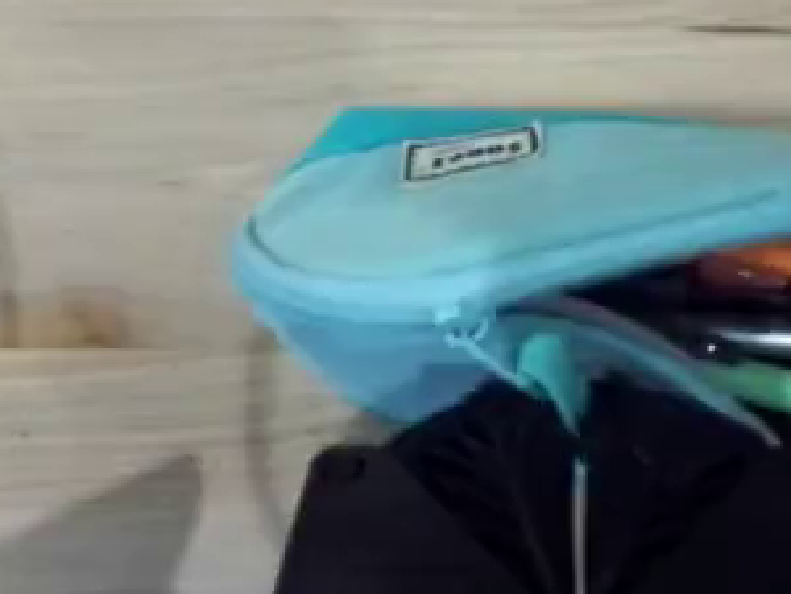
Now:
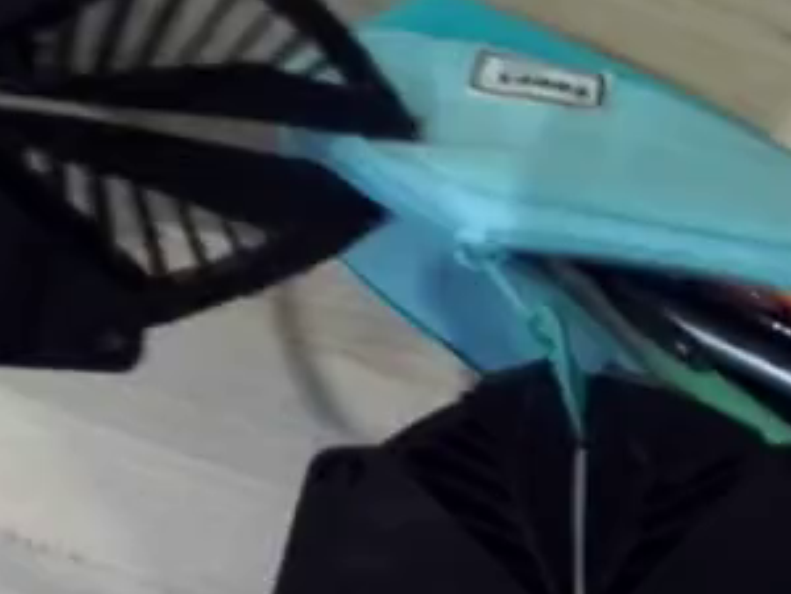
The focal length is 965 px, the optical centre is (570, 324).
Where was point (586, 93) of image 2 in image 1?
[519, 147]
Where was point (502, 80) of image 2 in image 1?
[436, 165]
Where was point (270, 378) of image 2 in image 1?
hidden
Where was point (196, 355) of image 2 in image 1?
[246, 551]
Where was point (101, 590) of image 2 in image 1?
out of view
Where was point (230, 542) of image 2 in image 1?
out of view
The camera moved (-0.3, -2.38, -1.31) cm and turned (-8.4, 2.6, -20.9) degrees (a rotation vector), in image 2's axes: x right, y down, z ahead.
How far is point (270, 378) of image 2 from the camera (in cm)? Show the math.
In image 1: hidden, so can't triangulate
Depth: about 29.2 cm
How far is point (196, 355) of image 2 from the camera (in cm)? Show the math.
In image 1: (246, 551)
Lens distortion: small
Without the rotation = (246, 551) rotated by (8.4, -2.6, 20.9) degrees = (168, 274)
Parallax in y = 274 - 355 = -81 px
Pixels from centre = 274 - 324 = -50 px
Depth = (focal length * move down - pixels from centre * move ahead) / parallax = (965 * (-2.38) - (-50) * (-1.31)) / (-81) = (-2296.7 - 65.5) / (-81) = -2362.2 / (-81) = 29.2 cm
